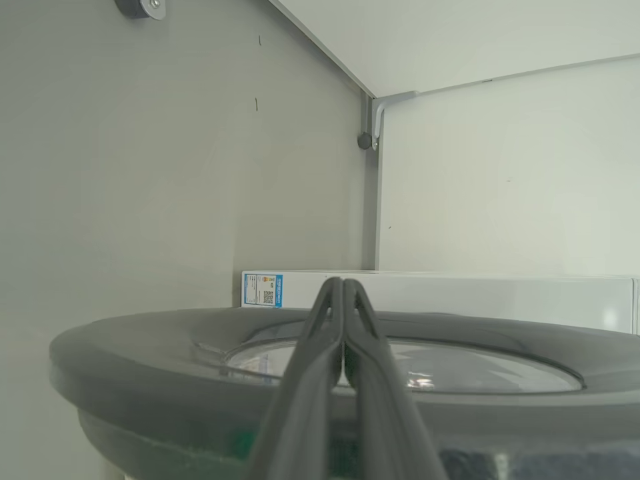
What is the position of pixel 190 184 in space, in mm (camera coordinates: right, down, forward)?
(-227, -98, 603)

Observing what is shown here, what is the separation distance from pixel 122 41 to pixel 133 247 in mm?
302

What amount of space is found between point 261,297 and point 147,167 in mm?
301

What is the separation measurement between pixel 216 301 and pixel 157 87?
379 mm

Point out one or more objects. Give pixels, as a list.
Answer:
- washing machine door [521,361]

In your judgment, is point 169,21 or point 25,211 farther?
point 169,21

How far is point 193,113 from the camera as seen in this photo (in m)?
0.608

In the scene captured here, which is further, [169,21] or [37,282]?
[169,21]

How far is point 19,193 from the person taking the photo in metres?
0.396

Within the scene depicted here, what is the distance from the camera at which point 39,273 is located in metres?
0.411

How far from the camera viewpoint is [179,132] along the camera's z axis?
22.99 inches

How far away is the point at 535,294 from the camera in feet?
1.372

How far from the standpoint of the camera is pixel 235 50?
69.5cm

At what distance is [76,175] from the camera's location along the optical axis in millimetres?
448

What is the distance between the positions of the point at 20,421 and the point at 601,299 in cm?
74.5

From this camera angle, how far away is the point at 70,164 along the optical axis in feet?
1.451

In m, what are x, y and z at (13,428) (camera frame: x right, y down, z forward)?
(-0.357, 0.219, 0.379)
